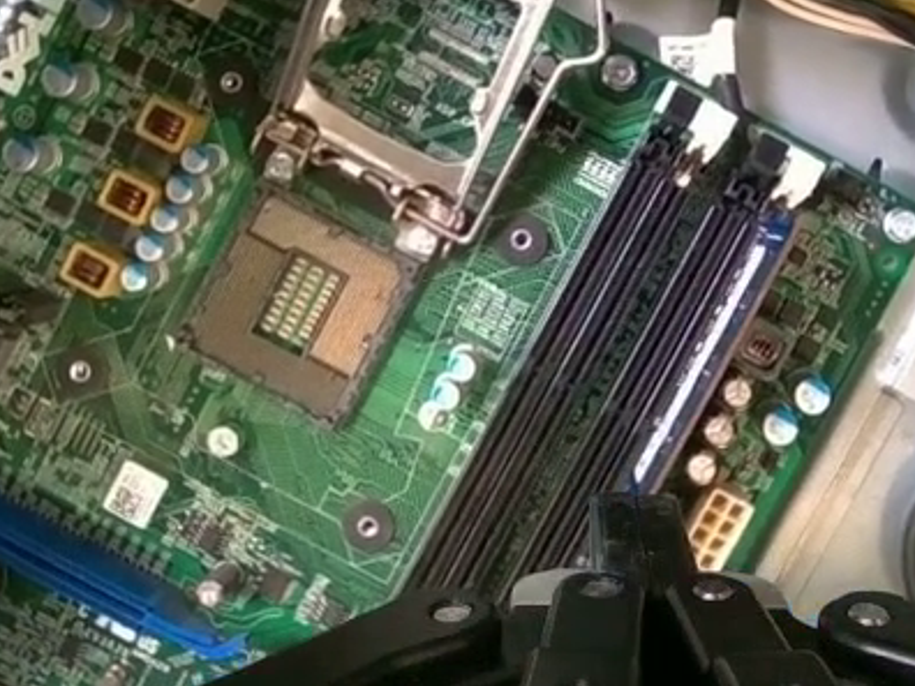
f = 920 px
Considering only the image's vertical axis, the way the ram lies from the white power plug is up.
In this photo, the way the ram must go, left or right, to reach the processor socket is left.
In camera directions, the white power plug @ x=712, y=527 must be moved to the processor socket @ x=308, y=301 by 90 mm to the left, 48 mm up and 10 mm forward.
In this photo, the way the motherboard @ x=525, y=243 must go, left or right, to reach the processor socket is left.
